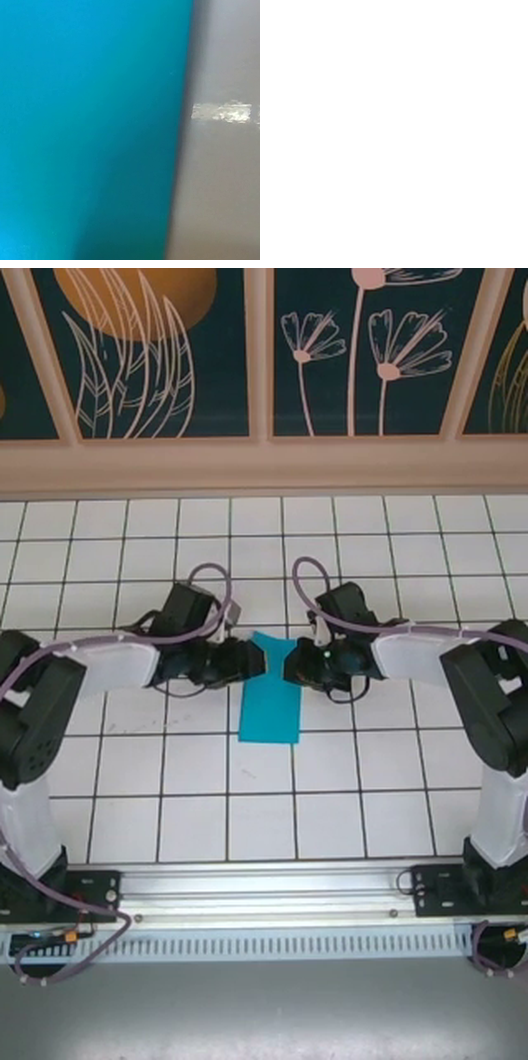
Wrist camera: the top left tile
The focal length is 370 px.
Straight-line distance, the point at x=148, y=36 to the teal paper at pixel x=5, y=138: 4.3 centimetres.
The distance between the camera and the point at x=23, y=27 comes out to 8.3 centimetres.
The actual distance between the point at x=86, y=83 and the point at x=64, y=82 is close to 0.5 centimetres.
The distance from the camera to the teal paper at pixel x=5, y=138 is 9.0 centimetres.
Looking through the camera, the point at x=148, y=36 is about 7.3 centimetres away.
